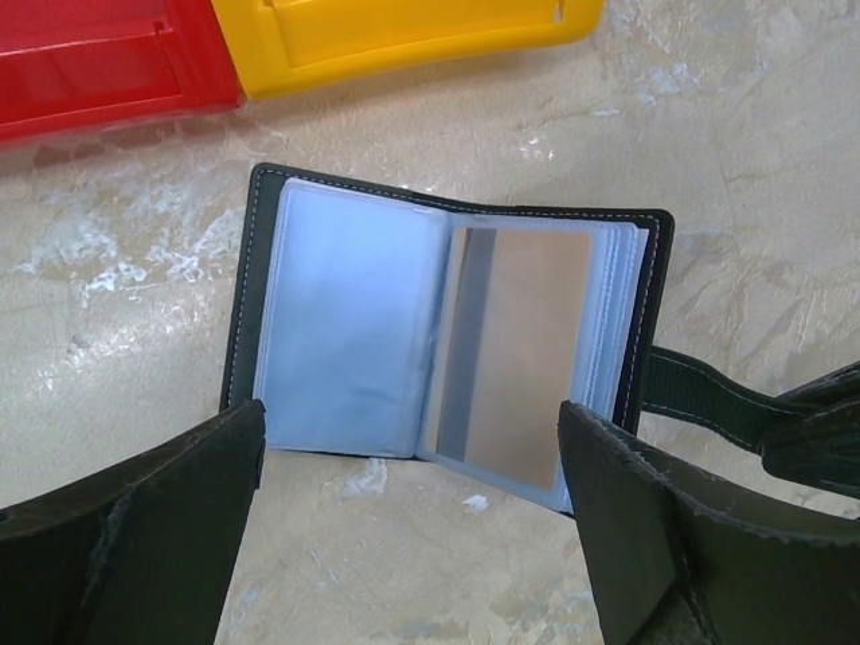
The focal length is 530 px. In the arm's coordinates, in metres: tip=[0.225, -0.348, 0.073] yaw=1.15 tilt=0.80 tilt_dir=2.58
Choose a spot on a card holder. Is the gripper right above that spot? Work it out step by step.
Card holder: pixel (410, 325)
Where the gripper would land: (395, 385)
Error right in the image ~ 0.005 m
Error up in the image ~ 0.022 m
Image right, in the arm's axes = (cos(yaw), sin(yaw)) = (cos(1.15), sin(1.15)) = (0.408, 0.913)
Image up, in the arm's axes = (-sin(yaw), cos(yaw)) = (-0.913, 0.408)
Move = error right * image right + error up * image up = 0.005 * (0.408, 0.913) + 0.022 * (-0.913, 0.408) = (-0.018, 0.014) m
Target = tip + move = (0.225, -0.348) + (-0.018, 0.014) = (0.207, -0.334) m
Length of the move = sqrt((-0.018)**2 + 0.014**2) = 0.023 m
Lined up (within 0.02 m)? 0.023 >= 0.02, so no
